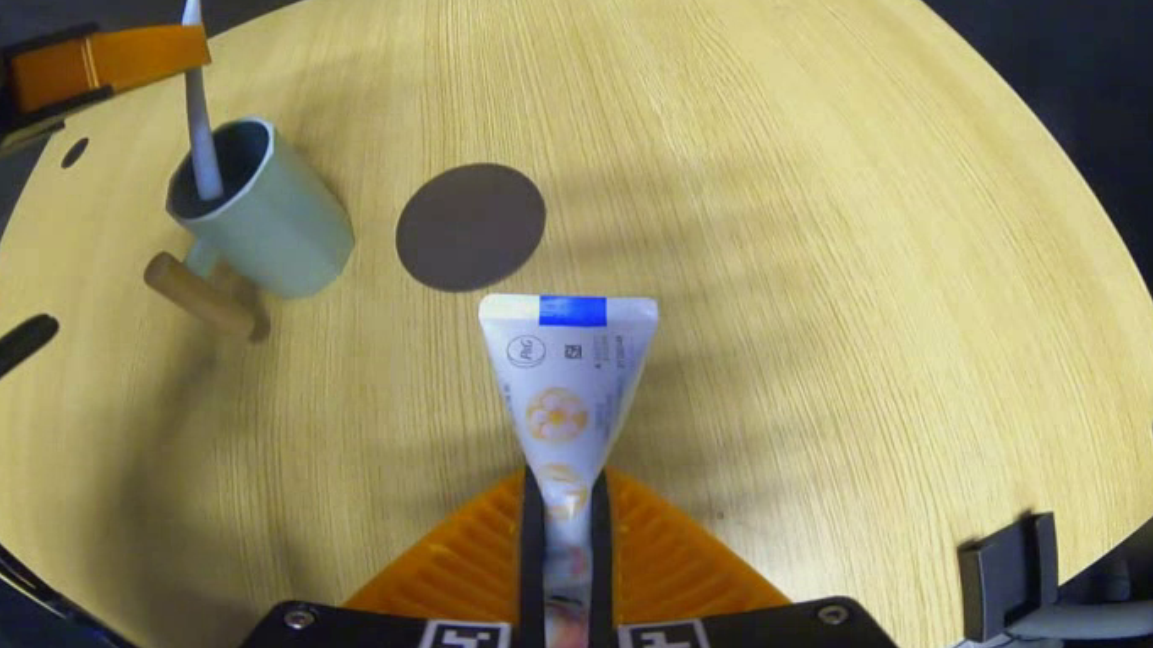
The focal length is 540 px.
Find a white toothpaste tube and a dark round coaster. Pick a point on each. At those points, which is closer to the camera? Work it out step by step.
White toothpaste tube: pixel (567, 379), depth ~ 13.3 cm
Dark round coaster: pixel (470, 227), depth ~ 30.1 cm
Compare the depths: 13.3 < 30.1
Answer: white toothpaste tube
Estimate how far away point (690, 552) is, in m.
0.10
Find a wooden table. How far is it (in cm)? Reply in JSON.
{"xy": [824, 219], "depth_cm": 26.7}
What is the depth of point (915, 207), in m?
0.26
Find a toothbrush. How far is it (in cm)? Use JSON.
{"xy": [196, 107], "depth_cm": 20.0}
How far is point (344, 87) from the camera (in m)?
0.40
